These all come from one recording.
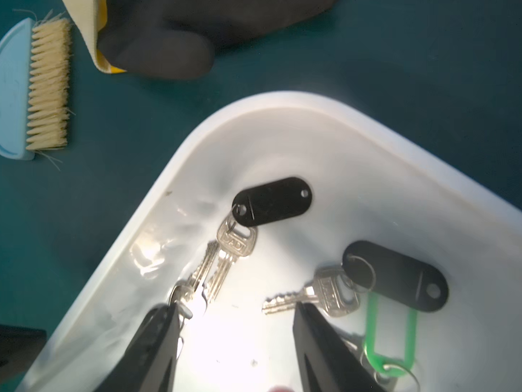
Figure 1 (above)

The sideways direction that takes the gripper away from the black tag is left.
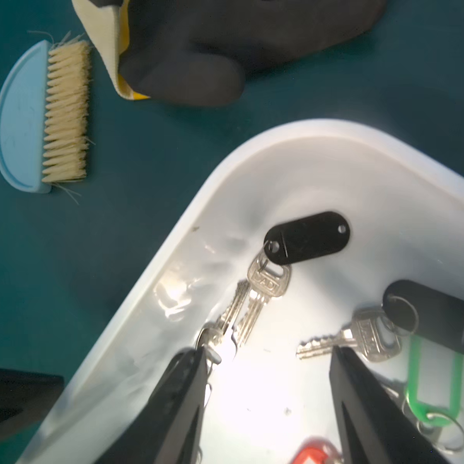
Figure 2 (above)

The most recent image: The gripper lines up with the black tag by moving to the right.
